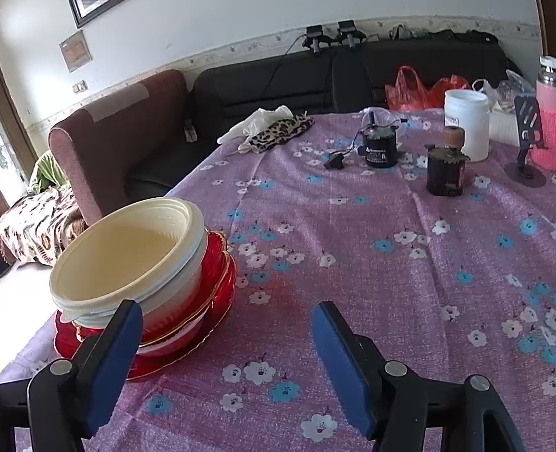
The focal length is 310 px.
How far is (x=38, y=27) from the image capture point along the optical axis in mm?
1701

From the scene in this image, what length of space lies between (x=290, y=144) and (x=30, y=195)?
2638mm

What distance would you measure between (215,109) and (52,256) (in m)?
1.404

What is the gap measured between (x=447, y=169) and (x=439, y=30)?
151.4 centimetres

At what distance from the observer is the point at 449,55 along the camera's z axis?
3.878ft

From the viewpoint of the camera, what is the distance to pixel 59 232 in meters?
1.450

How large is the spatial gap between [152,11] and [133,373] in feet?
7.103

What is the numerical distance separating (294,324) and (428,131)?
49.2cm

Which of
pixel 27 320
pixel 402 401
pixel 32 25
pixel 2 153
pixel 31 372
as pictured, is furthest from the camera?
pixel 2 153

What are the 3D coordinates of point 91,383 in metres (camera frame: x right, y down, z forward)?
(-0.046, 0.042, 0.062)

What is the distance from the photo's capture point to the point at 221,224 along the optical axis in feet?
1.434

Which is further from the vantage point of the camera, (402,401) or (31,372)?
(31,372)

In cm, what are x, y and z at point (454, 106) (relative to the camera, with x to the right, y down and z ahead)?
(29.4, -18.8, 42.0)

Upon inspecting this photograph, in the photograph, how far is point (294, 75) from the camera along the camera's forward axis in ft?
4.798

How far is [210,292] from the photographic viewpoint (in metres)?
0.228

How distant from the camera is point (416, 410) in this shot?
0.200 ft

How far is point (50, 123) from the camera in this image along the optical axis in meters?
2.327

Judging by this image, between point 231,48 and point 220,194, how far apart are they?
1.549m

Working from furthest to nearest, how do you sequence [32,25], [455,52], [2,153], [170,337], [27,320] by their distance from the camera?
[2,153] > [32,25] > [27,320] > [455,52] > [170,337]

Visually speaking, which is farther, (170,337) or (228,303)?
(228,303)

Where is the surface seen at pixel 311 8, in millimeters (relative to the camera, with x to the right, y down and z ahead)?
(236, -1189, 1416)

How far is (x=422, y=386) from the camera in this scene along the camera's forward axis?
0.227 feet
